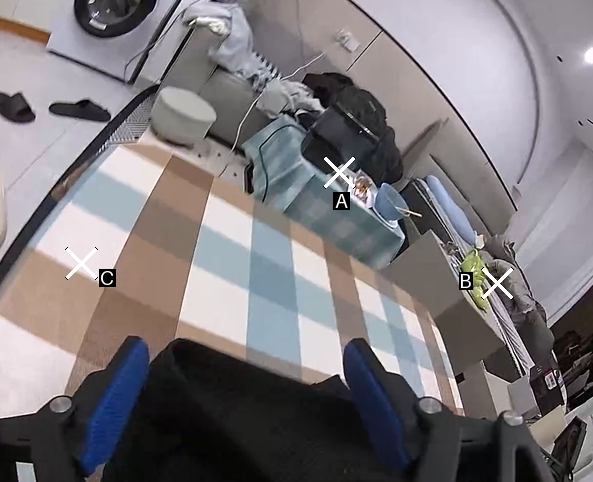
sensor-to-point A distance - 123 cm
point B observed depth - 222 cm
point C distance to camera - 21 cm
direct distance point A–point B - 191 cm
